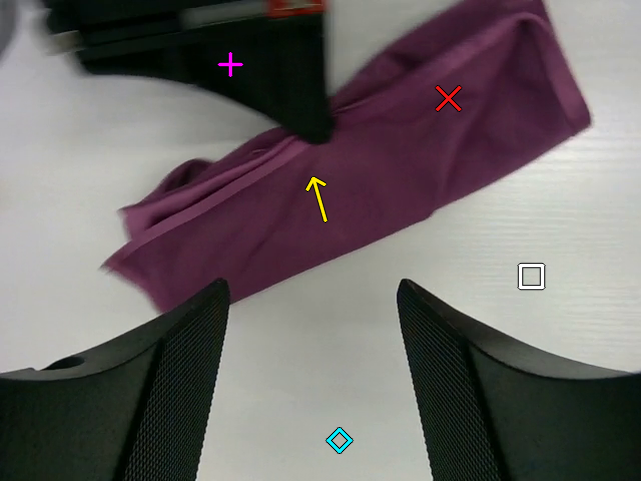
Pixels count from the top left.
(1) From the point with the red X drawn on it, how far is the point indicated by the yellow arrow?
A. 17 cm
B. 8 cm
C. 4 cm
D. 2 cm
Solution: B
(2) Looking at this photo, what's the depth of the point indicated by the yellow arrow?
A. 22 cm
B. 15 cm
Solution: A
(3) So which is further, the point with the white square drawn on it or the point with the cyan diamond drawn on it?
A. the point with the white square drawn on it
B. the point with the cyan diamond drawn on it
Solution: B
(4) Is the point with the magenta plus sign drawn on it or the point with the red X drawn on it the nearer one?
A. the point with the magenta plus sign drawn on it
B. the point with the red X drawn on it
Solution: A
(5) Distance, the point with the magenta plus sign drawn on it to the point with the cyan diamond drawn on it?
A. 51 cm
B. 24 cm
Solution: B
